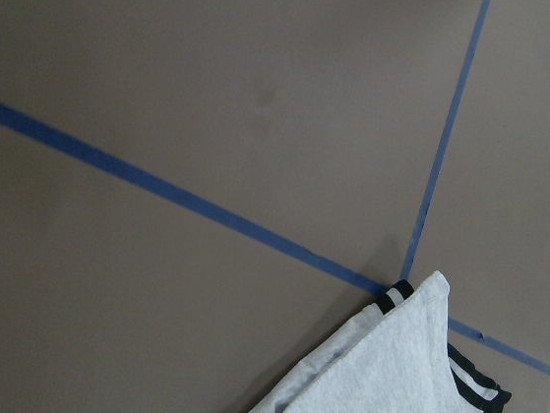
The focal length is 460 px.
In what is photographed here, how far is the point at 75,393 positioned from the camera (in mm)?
240

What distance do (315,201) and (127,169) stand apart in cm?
13.3

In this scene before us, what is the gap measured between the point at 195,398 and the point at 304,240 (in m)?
0.125

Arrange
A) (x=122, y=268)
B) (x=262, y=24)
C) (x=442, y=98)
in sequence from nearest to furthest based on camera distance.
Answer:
(x=122, y=268) < (x=262, y=24) < (x=442, y=98)

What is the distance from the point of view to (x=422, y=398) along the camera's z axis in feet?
1.164

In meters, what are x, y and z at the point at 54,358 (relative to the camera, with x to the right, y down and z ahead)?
(-0.115, 0.079, 0.235)

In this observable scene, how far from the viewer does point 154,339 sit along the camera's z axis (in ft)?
0.864

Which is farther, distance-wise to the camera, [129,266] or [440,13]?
[440,13]

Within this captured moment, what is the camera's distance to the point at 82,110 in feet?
0.803

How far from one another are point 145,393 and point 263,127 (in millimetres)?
179

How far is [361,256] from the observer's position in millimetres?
351

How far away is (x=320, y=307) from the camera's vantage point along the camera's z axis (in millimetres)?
328

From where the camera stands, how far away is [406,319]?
347 millimetres

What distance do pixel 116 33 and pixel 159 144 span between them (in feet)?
0.210

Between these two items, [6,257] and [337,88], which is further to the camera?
[337,88]

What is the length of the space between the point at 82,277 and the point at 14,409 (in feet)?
0.236

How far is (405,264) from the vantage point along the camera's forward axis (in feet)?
1.238

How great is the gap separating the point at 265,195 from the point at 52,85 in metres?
0.139

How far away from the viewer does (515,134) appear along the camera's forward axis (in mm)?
462

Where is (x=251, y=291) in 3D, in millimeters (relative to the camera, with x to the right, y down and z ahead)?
(-15, 56, 298)

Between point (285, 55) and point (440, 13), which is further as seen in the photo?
point (440, 13)

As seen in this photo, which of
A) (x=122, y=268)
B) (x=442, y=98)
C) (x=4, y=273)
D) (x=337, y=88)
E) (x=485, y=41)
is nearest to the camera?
(x=4, y=273)

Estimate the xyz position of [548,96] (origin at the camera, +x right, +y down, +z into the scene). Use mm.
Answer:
(295, -118, 498)
